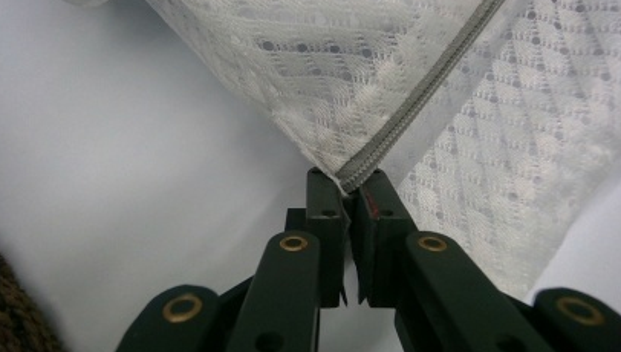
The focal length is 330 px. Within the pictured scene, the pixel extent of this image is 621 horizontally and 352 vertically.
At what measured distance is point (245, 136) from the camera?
0.121 meters

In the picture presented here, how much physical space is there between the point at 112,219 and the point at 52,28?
8.7 cm

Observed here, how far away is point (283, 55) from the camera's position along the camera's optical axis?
78 mm

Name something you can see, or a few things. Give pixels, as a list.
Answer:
- zipper (413, 100)

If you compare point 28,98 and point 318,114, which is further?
point 28,98

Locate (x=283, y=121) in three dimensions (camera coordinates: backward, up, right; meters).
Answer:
(-0.081, 0.013, -0.007)

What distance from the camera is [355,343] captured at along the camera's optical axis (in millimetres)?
101

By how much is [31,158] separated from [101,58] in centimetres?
4.6

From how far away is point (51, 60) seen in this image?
0.132m

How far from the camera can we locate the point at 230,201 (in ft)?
0.375

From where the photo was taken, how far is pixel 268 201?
11.4 cm

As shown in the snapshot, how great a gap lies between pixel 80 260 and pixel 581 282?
163mm

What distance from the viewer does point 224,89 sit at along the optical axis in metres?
0.126

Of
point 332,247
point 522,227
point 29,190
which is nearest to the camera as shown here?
point 332,247

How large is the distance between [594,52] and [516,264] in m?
0.071

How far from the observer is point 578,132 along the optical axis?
0.310ft

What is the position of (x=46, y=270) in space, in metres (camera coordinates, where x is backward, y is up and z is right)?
(-0.110, -0.031, -0.088)

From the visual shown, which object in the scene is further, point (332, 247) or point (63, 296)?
point (63, 296)
